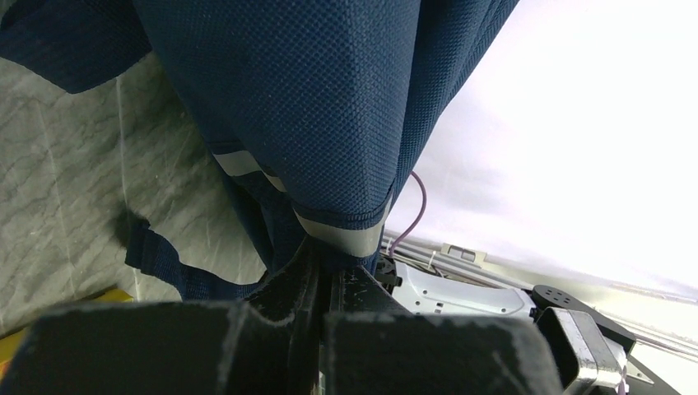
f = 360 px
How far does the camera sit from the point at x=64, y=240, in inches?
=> 8.0 inches
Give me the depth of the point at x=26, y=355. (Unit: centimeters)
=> 3.1 centimeters
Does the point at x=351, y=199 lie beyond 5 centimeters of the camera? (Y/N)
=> Y
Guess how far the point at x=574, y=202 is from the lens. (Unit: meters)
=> 0.645 meters
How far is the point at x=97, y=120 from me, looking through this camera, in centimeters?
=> 20.0 centimeters
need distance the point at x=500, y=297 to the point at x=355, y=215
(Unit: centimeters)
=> 45.7 centimeters
